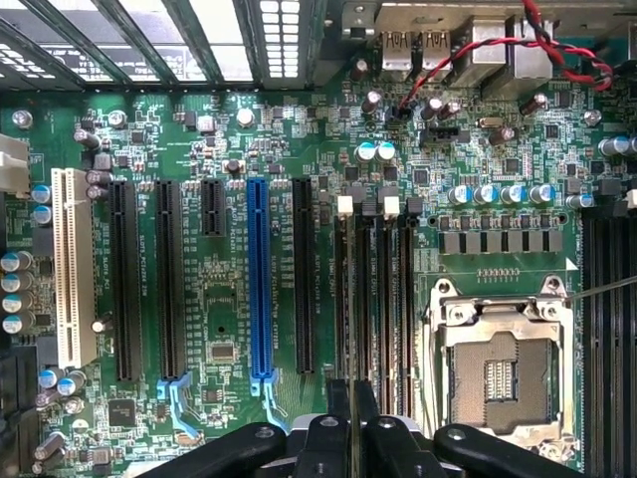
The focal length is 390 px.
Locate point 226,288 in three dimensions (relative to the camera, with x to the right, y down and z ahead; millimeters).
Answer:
(-43, 21, 184)

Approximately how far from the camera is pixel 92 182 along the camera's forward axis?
6.63 inches

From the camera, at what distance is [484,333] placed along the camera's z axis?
0.615ft

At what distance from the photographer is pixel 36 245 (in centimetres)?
17.5

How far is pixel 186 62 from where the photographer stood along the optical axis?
15.8 cm

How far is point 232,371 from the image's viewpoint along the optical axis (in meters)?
0.185

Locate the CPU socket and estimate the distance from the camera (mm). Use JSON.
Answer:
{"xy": [498, 373], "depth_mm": 191}

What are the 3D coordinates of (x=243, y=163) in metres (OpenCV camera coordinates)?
(-0.035, -0.037, 0.183)

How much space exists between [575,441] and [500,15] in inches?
8.01

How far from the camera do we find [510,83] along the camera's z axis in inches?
6.58

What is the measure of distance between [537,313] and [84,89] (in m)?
0.238

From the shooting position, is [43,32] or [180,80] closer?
[43,32]

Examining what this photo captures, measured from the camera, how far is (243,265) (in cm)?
18.5

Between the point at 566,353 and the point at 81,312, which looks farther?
the point at 566,353

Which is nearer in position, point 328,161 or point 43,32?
point 43,32

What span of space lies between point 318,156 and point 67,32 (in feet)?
0.345

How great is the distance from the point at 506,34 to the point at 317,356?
0.164 meters

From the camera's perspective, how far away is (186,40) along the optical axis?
0.137 meters
